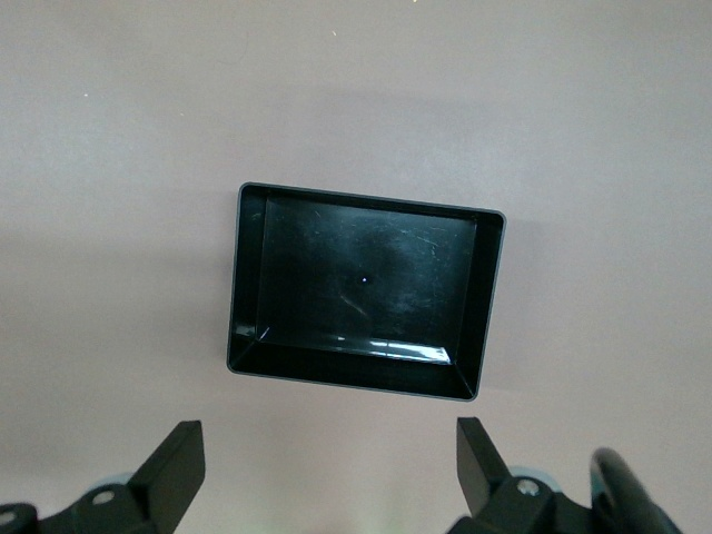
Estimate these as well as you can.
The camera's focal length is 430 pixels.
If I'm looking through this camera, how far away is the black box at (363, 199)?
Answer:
22.4 inches
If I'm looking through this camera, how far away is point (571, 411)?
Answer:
25.2 inches
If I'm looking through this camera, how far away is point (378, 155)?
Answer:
23.7 inches
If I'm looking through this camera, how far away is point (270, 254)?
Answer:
24.7 inches
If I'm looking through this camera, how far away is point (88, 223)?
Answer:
24.9 inches
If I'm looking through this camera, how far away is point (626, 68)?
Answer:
22.5 inches
